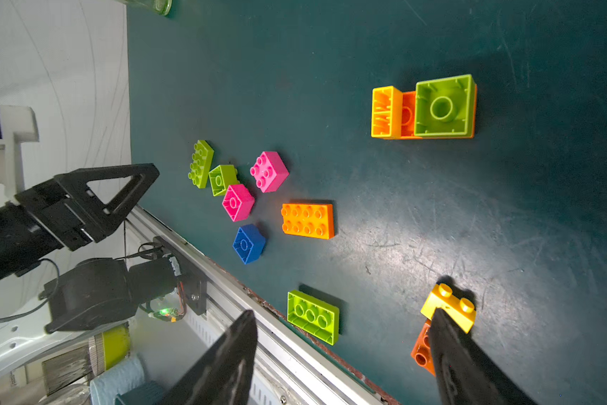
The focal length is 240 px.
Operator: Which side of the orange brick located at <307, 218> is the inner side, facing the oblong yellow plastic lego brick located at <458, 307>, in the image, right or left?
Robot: Right
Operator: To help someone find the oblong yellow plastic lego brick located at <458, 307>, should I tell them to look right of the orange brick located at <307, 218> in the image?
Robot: Yes
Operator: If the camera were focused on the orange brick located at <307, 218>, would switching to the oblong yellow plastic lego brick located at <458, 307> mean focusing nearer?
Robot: Yes
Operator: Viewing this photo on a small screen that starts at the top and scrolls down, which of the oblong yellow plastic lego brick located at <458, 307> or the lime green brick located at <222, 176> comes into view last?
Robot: The oblong yellow plastic lego brick
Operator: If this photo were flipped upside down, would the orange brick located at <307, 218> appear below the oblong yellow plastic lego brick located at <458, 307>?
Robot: Yes
